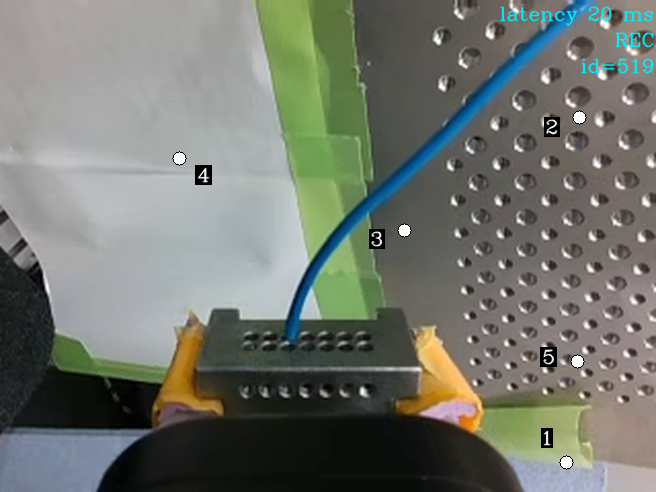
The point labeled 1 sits 392 millimetres from the camera.
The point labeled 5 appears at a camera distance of 351 millimetres.
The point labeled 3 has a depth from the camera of 323 millimetres.
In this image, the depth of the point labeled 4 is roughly 346 millimetres.
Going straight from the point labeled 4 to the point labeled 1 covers 301 millimetres.
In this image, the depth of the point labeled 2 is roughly 257 millimetres.
